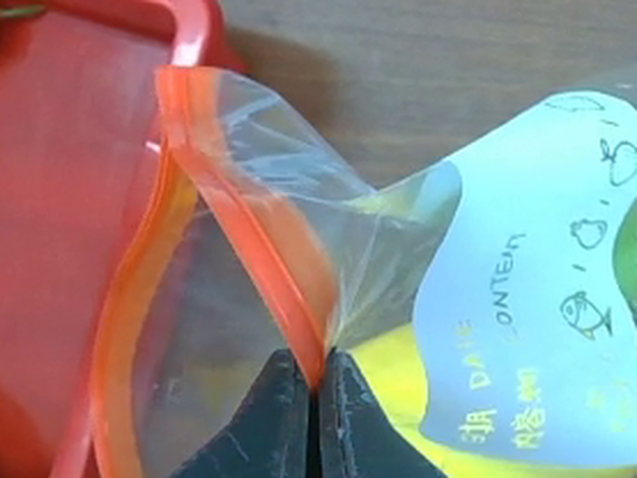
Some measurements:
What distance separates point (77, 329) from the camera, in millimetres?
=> 413 mm
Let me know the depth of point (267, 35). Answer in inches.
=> 15.3 in
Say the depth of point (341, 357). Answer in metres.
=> 0.138 m
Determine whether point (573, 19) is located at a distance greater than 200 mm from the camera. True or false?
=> true
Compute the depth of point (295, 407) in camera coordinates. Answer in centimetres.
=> 11.5 cm
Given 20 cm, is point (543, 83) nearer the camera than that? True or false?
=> false
